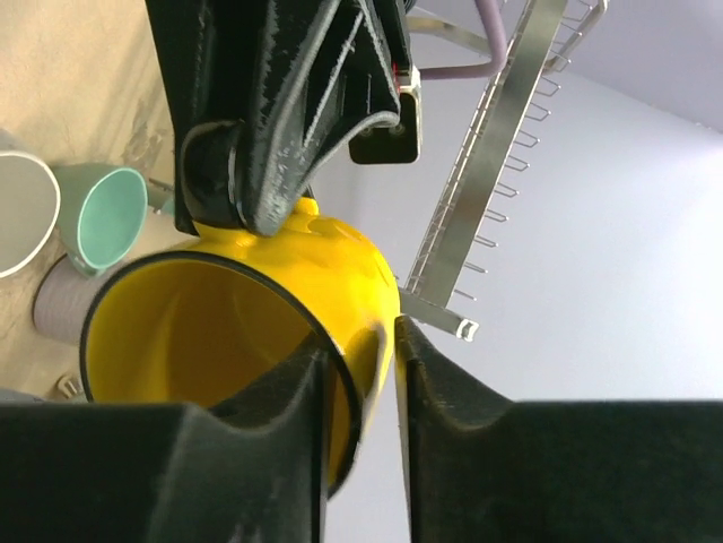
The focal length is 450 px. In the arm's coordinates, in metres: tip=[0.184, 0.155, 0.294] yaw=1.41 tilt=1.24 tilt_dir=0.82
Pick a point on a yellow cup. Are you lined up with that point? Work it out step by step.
Yellow cup: pixel (199, 316)
Where the gripper would land, going straight down: (218, 264)
Offset right in the picture ≈ -0.019 m
Offset up in the picture ≈ -0.006 m
Picture right, in the arm's axes = (cos(yaw), sin(yaw)) = (cos(1.41), sin(1.41)) = (0.160, 0.987)
Picture up, in the arm's axes = (-sin(yaw), cos(yaw)) = (-0.987, 0.160)
Move = offset right × picture right + offset up × picture up = -0.019 × (0.160, 0.987) + (-0.006) × (-0.987, 0.160) = (0.003, -0.020) m
New position = tip + move = (0.184, 0.155) + (0.003, -0.020) = (0.187, 0.135) m
Length of the move = √(0.003² + (-0.020)²) = 0.02022 m
Lined up (within 0.02 m)? 0.02022 ≥ 0.02, so no
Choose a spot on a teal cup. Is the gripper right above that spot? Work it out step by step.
Teal cup: pixel (104, 197)
Where the gripper would land, going straight down: (218, 264)
Offset right in the picture ≈ 0.019 m (measured parallel to the ground, though from here the point appears left of the landing spot)
Offset up in the picture ≈ -0.243 m (measured parallel to the ground, though from here the point appears above the landing spot)
Picture right, in the arm's axes = (cos(yaw), sin(yaw)) = (cos(1.41), sin(1.41)) = (0.160, 0.987)
Picture up, in the arm's axes = (-sin(yaw), cos(yaw)) = (-0.987, 0.160)
Move = offset right × picture right + offset up × picture up = 0.019 × (0.160, 0.987) + (-0.243) × (-0.987, 0.160) = (0.243, -0.020) m
New position = tip + move = (0.184, 0.155) + (0.243, -0.020) = (0.427, 0.135) m
Length of the move = √(0.243² + (-0.020)²) = 0.244 m
Lined up (within 0.02 m)? 0.244 ≥ 0.02, so no
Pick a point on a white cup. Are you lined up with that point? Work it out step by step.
White cup: pixel (28, 186)
Where the gripper would land, going straight down: (218, 264)
Offset right in the picture ≈ 0.002 m
Offset up in the picture ≈ -0.112 m (measured parallel to the ground, though from here the point appears above the landing spot)
Picture right, in the arm's axes = (cos(yaw), sin(yaw)) = (cos(1.41), sin(1.41)) = (0.160, 0.987)
Picture up, in the arm's axes = (-sin(yaw), cos(yaw)) = (-0.987, 0.160)
Move = offset right × picture right + offset up × picture up = 0.002 × (0.160, 0.987) + (-0.112) × (-0.987, 0.160) = (0.111, -0.016) m
New position = tip + move = (0.184, 0.155) + (0.111, -0.016) = (0.295, 0.139) m
Length of the move = √(0.111² + (-0.016)²) = 0.112 m
Lined up (within 0.02 m)? 0.112 ≥ 0.02, so no
